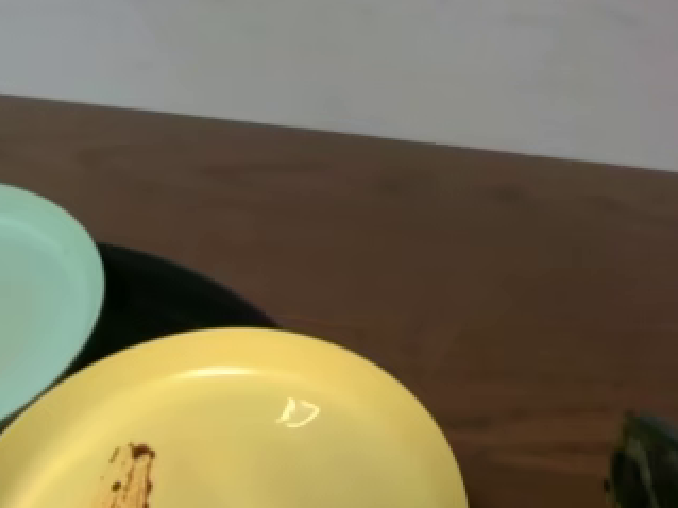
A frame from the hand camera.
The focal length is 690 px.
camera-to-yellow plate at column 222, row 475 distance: 27.6 centimeters.
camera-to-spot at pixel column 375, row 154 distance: 58.6 centimeters.
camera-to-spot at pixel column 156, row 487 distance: 26.9 centimeters.
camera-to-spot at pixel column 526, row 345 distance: 39.9 centimeters.
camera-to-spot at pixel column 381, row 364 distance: 36.9 centimeters.
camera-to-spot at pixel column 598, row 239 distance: 51.1 centimeters.
